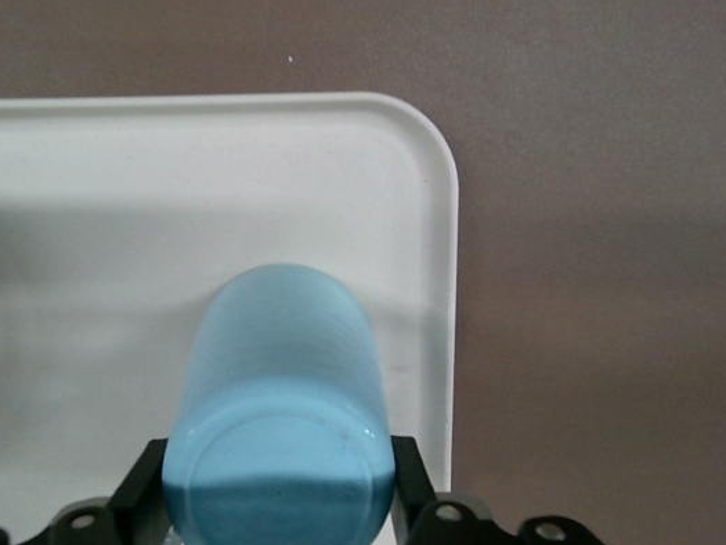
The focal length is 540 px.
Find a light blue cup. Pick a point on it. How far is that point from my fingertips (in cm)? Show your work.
Where the fingertips would meet: pixel (283, 461), depth: about 16.4 cm
Light blue cup: pixel (277, 468), depth: about 12.3 cm
Ahead = object depth - fingertip depth = 12.3 - 16.4 = -4.1 cm
Right of the fingertips: about 0.1 cm
Down from the fingertips: about -1.4 cm
Distance = sqrt(ahead^2 + right^2 + down^2) = sqrt((-4.1)^2 + 0.1^2 + (-1.4)^2) = 4.3 cm
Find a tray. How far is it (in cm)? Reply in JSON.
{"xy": [58, 238], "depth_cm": 19.0}
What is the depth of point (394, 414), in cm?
21.0
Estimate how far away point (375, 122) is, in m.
0.190
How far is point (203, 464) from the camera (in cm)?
12.2
